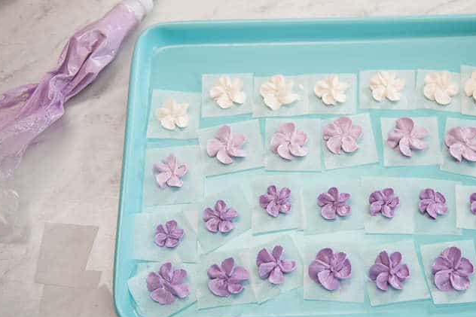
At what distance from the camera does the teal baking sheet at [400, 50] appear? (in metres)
About 0.845 metres from the camera.

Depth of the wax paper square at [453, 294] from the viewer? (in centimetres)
About 74.3 centimetres.

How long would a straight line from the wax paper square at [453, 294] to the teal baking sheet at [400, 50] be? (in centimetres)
Somewhere around 24.0 centimetres.

